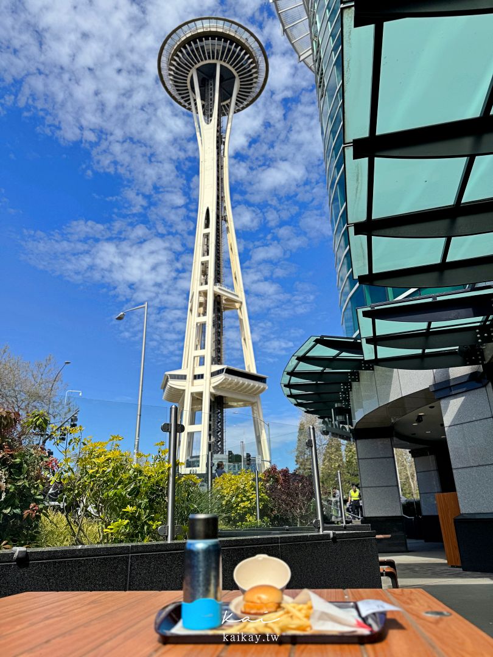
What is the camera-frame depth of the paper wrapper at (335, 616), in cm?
103.5
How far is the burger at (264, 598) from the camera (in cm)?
113.0
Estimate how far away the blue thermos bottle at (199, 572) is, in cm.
109.8
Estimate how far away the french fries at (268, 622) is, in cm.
102.8
